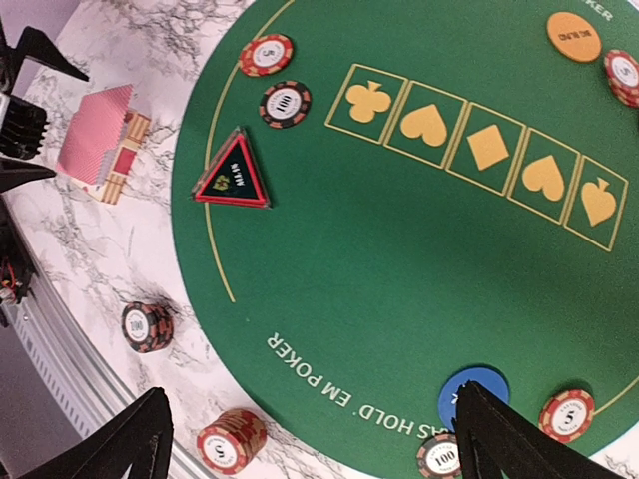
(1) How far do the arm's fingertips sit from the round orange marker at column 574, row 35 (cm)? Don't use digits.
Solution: thirty-one centimetres
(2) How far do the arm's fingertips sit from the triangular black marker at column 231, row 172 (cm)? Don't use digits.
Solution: twenty centimetres
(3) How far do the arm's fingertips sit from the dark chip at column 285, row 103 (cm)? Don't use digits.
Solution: twenty-two centimetres
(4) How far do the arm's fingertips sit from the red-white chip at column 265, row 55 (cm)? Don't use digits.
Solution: twenty-six centimetres
